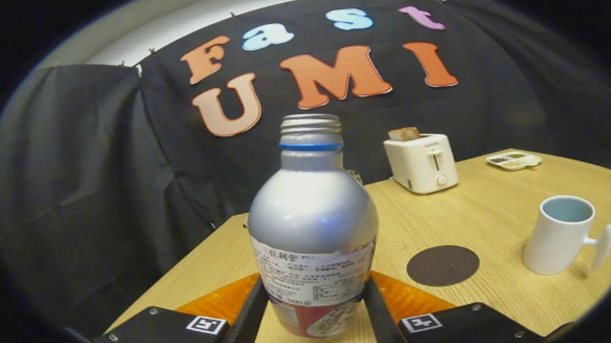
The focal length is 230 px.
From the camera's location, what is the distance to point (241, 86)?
0.762 metres

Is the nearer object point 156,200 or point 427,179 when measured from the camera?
point 427,179

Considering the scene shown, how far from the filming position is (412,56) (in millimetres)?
632

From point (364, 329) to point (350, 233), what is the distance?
15.6 centimetres

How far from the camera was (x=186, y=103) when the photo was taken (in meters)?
0.814

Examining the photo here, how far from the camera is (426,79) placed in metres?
0.644

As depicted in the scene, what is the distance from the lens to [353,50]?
2.183ft

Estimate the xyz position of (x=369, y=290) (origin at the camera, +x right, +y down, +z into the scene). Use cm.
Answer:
(3.7, 7.7, 11.0)

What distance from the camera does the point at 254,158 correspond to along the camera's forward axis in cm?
83.5

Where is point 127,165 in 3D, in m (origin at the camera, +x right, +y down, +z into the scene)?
(-0.726, -0.051, 0.735)

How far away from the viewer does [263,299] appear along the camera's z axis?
0.371ft

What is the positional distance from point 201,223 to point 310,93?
2.492 feet

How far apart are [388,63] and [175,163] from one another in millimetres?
934

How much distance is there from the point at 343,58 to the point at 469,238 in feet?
2.300

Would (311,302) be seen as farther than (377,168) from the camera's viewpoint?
No

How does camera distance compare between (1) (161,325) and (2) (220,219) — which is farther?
(2) (220,219)

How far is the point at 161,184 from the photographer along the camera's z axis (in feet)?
2.704

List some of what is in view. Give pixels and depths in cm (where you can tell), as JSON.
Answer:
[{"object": "round dark coaster", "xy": [443, 265], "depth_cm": 21.9}, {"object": "white cup", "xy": [560, 235]}, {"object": "silver metal bottle", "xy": [313, 221], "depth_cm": 8.9}, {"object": "small white dish", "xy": [514, 161]}, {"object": "white toaster", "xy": [423, 161], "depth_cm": 45.1}, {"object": "wooden table", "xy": [485, 214], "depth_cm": 28.7}]
